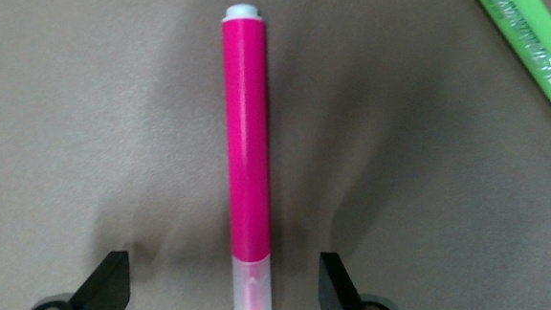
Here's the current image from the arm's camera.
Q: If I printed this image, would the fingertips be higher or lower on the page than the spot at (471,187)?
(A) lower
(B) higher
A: A
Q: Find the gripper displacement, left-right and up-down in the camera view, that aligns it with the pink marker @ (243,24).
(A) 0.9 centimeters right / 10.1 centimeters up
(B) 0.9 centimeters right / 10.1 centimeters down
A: A
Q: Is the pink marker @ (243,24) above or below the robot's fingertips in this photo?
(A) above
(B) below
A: A
